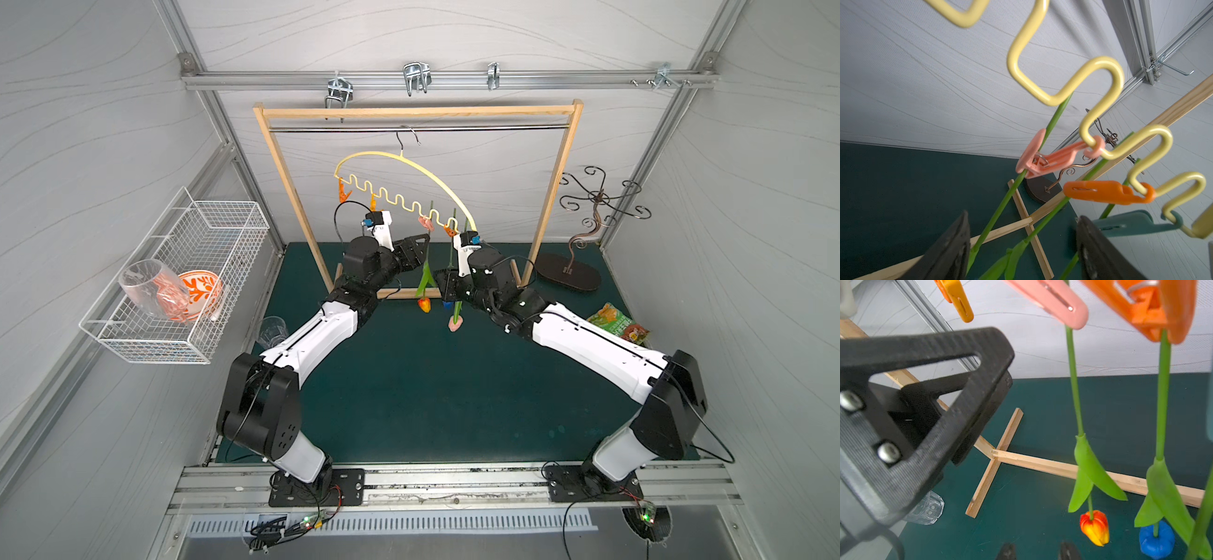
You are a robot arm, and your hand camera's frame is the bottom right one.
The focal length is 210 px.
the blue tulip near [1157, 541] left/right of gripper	right
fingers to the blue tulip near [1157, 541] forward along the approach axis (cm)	14
